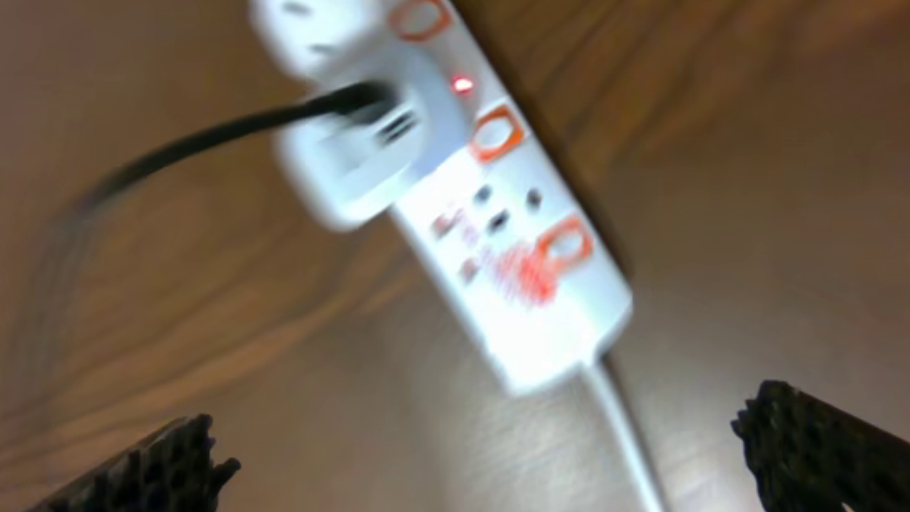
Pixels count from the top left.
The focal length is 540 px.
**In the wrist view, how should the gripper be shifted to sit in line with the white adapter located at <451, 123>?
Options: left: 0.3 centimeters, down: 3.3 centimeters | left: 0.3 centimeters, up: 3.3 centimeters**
left: 0.3 centimeters, up: 3.3 centimeters

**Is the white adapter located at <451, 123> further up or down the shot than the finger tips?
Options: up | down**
up

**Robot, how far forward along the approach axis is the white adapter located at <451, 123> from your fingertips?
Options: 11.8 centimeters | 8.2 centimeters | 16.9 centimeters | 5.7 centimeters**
11.8 centimeters

